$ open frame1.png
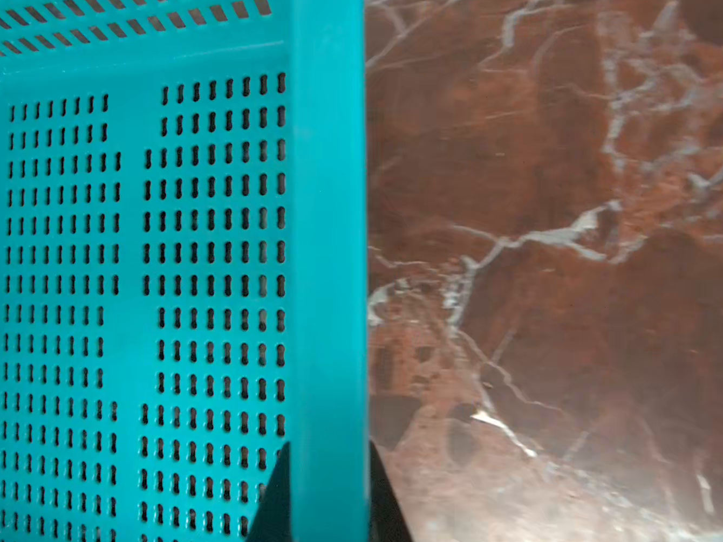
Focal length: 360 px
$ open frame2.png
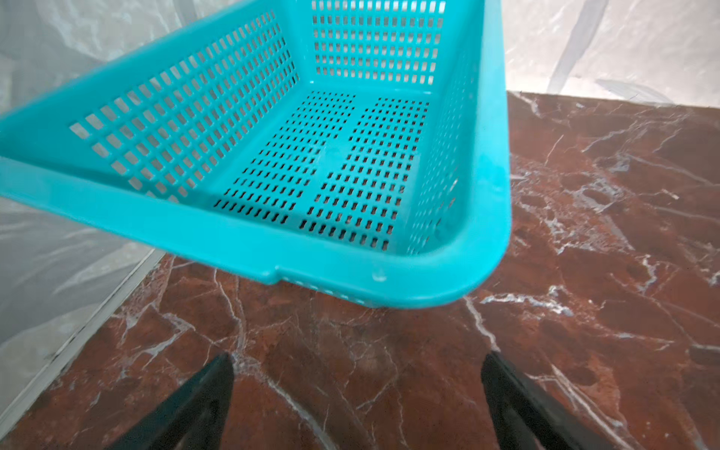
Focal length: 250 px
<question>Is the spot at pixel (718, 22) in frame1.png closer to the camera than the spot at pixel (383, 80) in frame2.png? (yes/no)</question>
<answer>yes</answer>
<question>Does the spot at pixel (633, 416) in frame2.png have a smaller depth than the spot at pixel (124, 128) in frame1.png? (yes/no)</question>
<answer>yes</answer>
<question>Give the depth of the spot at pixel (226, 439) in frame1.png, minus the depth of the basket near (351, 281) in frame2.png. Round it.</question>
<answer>3 inches</answer>
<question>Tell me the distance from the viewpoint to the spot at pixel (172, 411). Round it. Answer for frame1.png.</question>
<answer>6 inches</answer>
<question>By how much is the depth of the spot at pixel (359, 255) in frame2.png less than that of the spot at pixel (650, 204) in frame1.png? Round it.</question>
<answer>3 inches</answer>
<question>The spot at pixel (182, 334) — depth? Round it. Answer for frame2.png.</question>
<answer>7 inches</answer>
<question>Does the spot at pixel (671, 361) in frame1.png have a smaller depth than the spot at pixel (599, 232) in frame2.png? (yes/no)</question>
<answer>yes</answer>
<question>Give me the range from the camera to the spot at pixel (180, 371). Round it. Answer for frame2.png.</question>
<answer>6 inches</answer>
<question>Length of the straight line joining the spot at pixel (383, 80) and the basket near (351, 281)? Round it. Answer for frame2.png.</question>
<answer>13 inches</answer>
